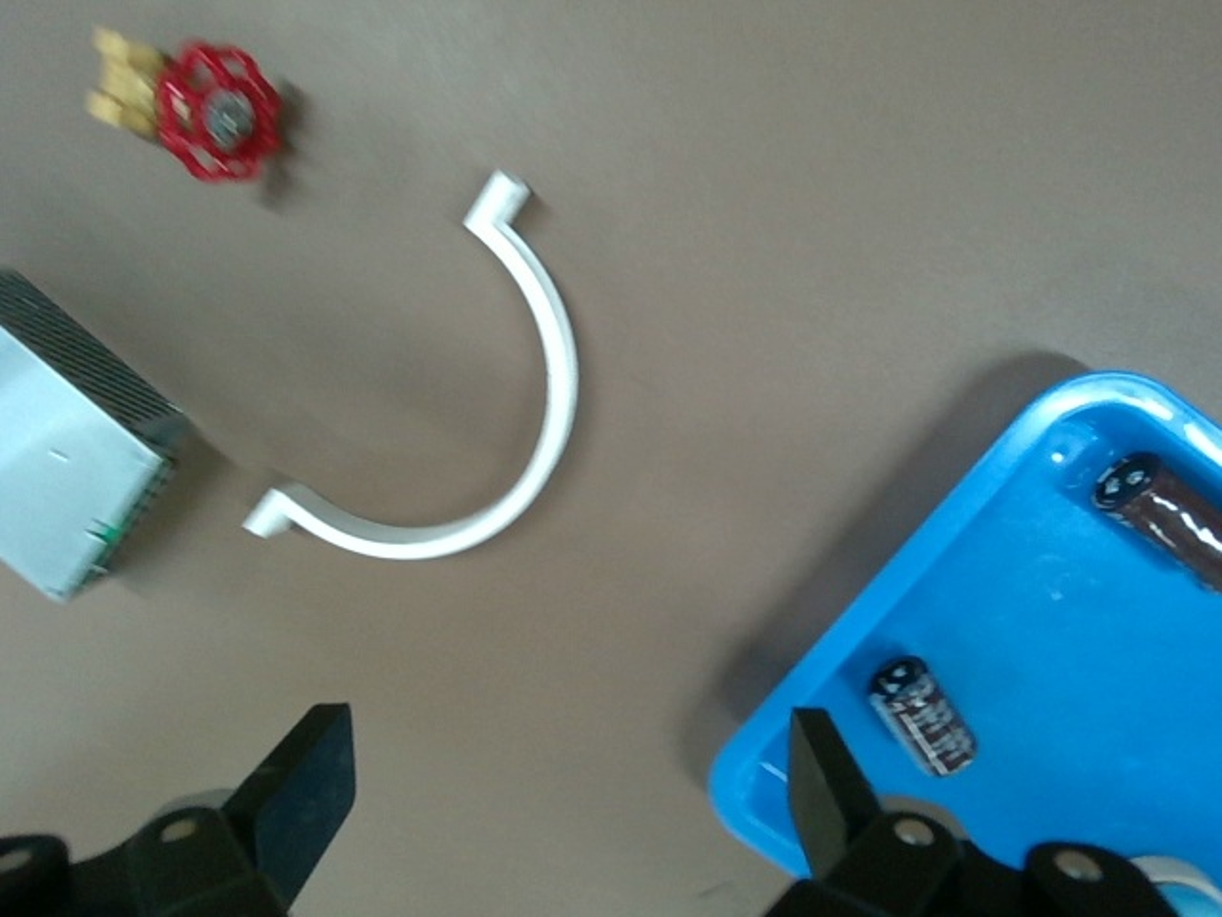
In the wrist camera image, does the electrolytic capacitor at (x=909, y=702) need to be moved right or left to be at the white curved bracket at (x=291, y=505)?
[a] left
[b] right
[a]

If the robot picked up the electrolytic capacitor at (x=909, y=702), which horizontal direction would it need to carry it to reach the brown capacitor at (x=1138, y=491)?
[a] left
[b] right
[b]

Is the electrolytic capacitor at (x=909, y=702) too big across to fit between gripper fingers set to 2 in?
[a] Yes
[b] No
[b]

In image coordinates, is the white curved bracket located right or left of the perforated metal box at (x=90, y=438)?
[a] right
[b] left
[a]

